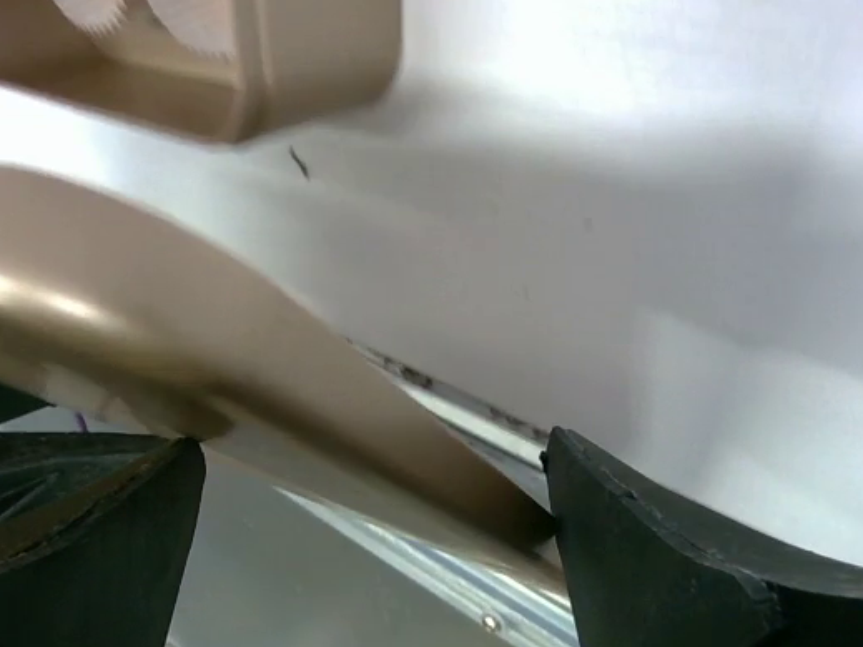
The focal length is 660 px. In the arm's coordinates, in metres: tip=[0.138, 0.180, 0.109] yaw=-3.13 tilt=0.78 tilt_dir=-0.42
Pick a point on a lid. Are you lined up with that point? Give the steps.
Lid: at (193, 358)
Where the gripper would land, going straight down: (563, 312)
Error right in the picture ≈ 0.003 m
Error up in the picture ≈ 0.044 m, ignoring height (the point only appears below the landing spot because of the viewpoint)
Picture right, in the arm's axes = (cos(yaw), sin(yaw)) = (cos(-3.13), sin(-3.13)) = (-1.000, -0.012)
Picture up, in the arm's axes = (-sin(yaw), cos(yaw)) = (0.012, -1.000)
Move = error right × picture right + error up × picture up = 0.003 × (-1.000, -0.012) + 0.044 × (0.012, -1.000) = (-0.002, -0.044) m
Target = tip + move = (0.138, 0.180) + (-0.002, -0.044) = (0.136, 0.136) m
Distance to move = √((-0.002)² + (-0.044)²) = 0.044 m
Lined up (within 0.02 m)? 0.044 ≥ 0.02, so no
